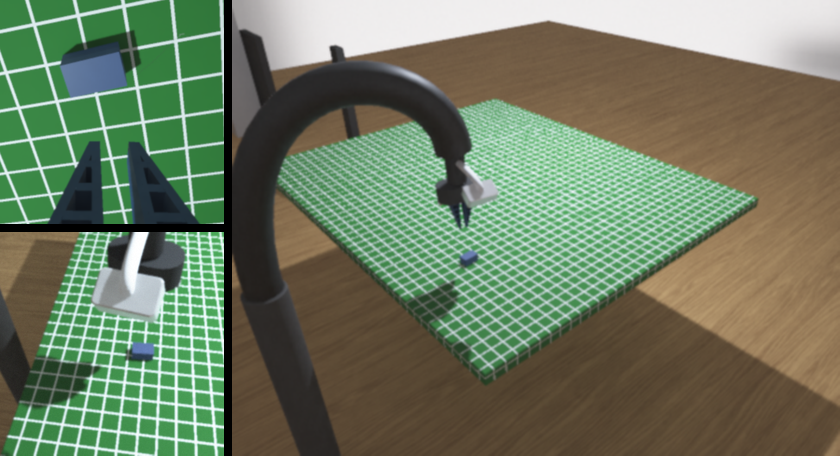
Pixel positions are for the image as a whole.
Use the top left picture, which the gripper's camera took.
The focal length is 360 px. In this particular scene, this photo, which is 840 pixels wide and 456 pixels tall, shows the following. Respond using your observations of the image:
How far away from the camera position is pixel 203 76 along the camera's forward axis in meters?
0.233

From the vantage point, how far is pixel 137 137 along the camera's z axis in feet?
0.844

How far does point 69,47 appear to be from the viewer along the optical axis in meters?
0.221

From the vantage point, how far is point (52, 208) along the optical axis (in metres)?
0.293

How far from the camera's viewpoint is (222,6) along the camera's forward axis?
21.0 cm

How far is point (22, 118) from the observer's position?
24.7 cm

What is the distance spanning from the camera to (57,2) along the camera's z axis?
206 mm

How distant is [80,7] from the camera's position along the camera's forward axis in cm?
20.8
